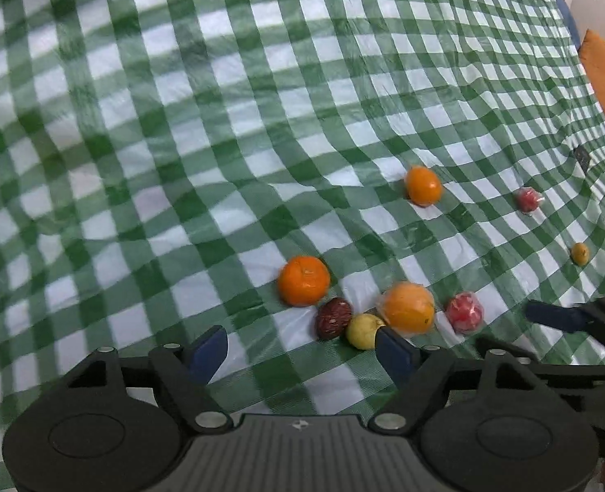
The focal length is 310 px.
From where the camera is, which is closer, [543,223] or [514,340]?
[514,340]

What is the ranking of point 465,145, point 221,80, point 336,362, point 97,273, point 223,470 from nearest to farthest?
point 223,470
point 336,362
point 97,273
point 221,80
point 465,145

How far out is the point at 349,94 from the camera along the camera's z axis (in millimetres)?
335

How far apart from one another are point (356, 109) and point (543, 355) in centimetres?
33.3

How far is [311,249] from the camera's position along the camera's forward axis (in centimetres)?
24.7

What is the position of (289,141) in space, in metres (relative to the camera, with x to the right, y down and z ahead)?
(-0.015, -0.114, 0.319)

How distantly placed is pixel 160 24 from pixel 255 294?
0.941ft

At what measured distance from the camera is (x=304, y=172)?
30.0 cm

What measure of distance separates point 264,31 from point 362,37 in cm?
13.0

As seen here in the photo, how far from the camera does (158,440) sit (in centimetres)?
4.7

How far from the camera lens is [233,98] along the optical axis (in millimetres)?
291

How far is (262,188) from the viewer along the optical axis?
276mm

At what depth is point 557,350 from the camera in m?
0.20

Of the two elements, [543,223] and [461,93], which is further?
[461,93]

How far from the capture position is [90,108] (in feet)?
0.73

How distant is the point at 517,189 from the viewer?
0.32 meters

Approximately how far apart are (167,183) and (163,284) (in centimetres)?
11.0

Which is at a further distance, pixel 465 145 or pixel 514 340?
pixel 465 145

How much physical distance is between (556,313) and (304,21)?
1.261ft

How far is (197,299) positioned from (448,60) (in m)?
0.46

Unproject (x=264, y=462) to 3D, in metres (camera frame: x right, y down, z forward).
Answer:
(-0.007, 0.040, 0.046)

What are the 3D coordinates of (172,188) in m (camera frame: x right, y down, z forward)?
(-0.127, -0.056, 0.276)

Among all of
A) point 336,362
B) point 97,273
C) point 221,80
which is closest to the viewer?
point 336,362
